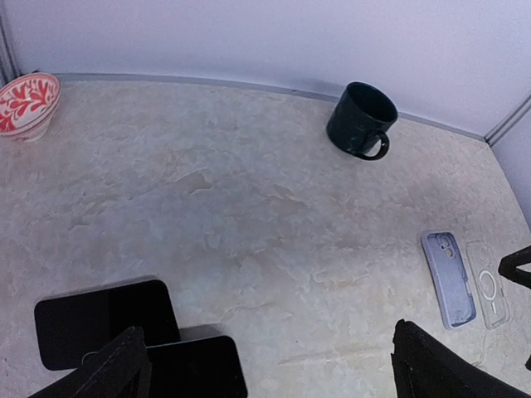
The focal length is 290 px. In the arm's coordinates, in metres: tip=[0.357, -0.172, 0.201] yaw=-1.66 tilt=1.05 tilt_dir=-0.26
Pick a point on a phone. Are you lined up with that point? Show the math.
Phone: pixel (76, 325)
Spot straight below the gripper: (215, 358)
Error right in the picture ≈ -0.136 m
Error up in the picture ≈ 0.014 m
Picture right, in the arm's axes = (cos(yaw), sin(yaw)) = (cos(-1.66), sin(-1.66)) = (-0.089, -0.996)
Picture up, in the arm's axes = (-sin(yaw), cos(yaw)) = (0.996, -0.089)
Move = error right · picture right + error up · picture up = -0.136 · (-0.089, -0.996) + 0.014 · (0.996, -0.089) = (0.026, 0.134) m
New position = tip + move = (0.357, -0.172) + (0.026, 0.134) = (0.383, -0.038) m
Length of the move = √(0.026² + 0.134²) = 0.136 m
Lined up (within 0.02 m)? 0.136 ≥ 0.02, so no
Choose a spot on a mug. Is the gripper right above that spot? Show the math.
Mug: pixel (363, 114)
Spot straight below the gripper: (215, 358)
Error right in the picture ≈ 0.170 m
Error up in the picture ≈ 0.289 m
Picture right, in the arm's axes = (cos(yaw), sin(yaw)) = (cos(-1.66), sin(-1.66)) = (-0.089, -0.996)
Picture up, in the arm's axes = (-sin(yaw), cos(yaw)) = (0.996, -0.089)
Move = error right · picture right + error up · picture up = 0.170 · (-0.089, -0.996) + 0.289 · (0.996, -0.089) = (0.273, -0.195) m
New position = tip + move = (0.357, -0.172) + (0.273, -0.195) = (0.630, -0.367) m
Length of the move = √(0.273² + (-0.195)²) = 0.335 m
Lined up (within 0.02 m)? 0.335 ≥ 0.02, so no
